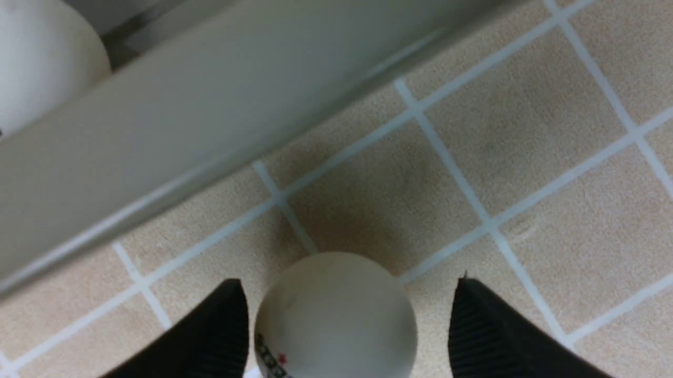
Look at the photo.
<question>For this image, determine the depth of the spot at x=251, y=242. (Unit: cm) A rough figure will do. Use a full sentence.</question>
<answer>The distance from the camera to the spot at x=251, y=242 is 13 cm.</answer>
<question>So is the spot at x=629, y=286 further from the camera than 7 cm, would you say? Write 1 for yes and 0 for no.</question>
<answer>1</answer>
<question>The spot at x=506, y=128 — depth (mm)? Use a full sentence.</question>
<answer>Seen from the camera, the spot at x=506, y=128 lies at a depth of 130 mm.</answer>
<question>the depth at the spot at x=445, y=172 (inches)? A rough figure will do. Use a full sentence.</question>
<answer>From the lens, the spot at x=445, y=172 is about 5 in away.</answer>
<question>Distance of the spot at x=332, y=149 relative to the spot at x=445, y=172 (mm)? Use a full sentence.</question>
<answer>Taking depth into account, the spot at x=445, y=172 and the spot at x=332, y=149 are 32 mm apart.</answer>
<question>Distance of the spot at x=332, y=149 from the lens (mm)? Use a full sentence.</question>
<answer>The spot at x=332, y=149 appears at a camera distance of 132 mm.</answer>
